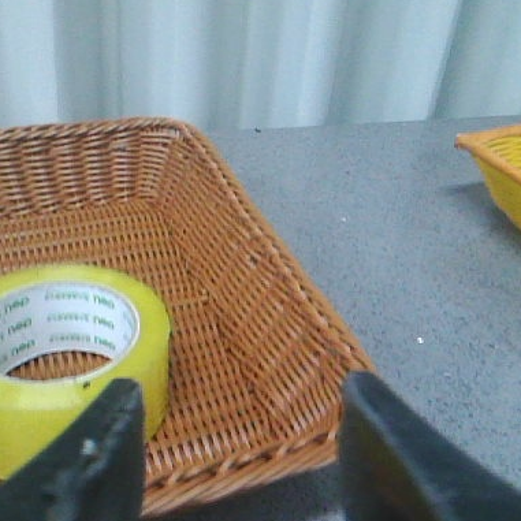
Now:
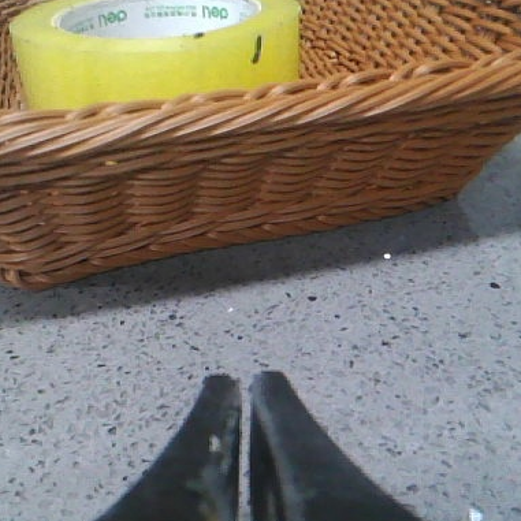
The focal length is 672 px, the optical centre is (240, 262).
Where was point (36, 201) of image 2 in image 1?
out of view
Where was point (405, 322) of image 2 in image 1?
out of view
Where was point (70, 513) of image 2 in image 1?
out of view
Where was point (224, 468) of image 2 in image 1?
on the gripper
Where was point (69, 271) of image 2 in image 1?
out of view
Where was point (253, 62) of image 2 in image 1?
hidden
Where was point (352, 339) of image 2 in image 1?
out of view
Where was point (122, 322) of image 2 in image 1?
out of view
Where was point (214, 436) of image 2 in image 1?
on the gripper
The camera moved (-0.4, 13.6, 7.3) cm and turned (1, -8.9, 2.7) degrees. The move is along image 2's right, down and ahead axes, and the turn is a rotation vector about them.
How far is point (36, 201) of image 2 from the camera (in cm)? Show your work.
Same point in image 1: out of view, so can't triangulate
Depth: about 18.8 cm
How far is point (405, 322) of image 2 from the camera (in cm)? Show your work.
Same point in image 1: out of view, so can't triangulate
Depth: about 20.5 cm
